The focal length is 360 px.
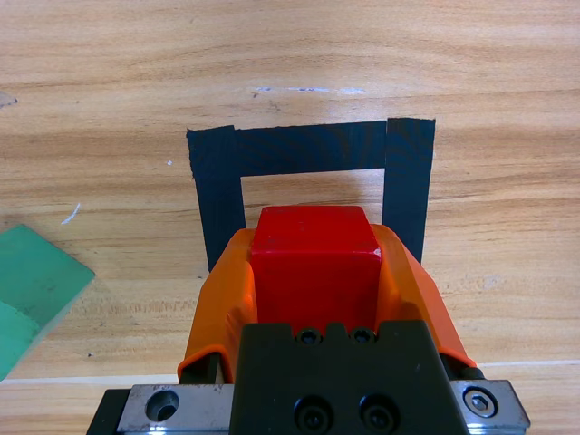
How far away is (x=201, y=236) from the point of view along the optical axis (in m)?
0.165

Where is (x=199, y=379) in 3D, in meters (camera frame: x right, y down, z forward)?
(-0.020, 0.036, 0.080)

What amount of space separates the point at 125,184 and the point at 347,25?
11.3 cm

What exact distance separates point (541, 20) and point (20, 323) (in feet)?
0.746

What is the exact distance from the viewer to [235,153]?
0.496 ft

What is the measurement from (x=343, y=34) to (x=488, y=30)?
0.180 feet

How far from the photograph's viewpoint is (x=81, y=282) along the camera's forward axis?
0.536 feet

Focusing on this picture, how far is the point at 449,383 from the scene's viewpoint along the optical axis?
0.066m

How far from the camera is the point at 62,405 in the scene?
20.5 centimetres

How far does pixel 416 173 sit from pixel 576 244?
8.7 cm

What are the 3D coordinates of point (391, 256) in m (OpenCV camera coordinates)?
(0.032, 0.011, 0.111)

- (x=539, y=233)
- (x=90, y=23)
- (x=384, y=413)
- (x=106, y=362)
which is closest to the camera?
(x=384, y=413)

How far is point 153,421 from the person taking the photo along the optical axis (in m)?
0.069

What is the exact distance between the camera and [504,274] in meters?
0.172

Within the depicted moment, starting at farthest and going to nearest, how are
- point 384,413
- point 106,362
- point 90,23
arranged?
point 106,362 → point 90,23 → point 384,413

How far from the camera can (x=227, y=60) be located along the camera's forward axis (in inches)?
5.43

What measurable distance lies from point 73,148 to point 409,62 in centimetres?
14.2

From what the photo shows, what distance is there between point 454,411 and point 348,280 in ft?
0.180

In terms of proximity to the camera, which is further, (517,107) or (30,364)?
(30,364)

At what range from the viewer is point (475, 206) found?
15.9 centimetres

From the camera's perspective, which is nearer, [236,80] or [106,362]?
[236,80]

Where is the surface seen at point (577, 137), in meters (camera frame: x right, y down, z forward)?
(0.121, -0.035, 0.147)

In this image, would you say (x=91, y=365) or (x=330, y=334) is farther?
(x=91, y=365)
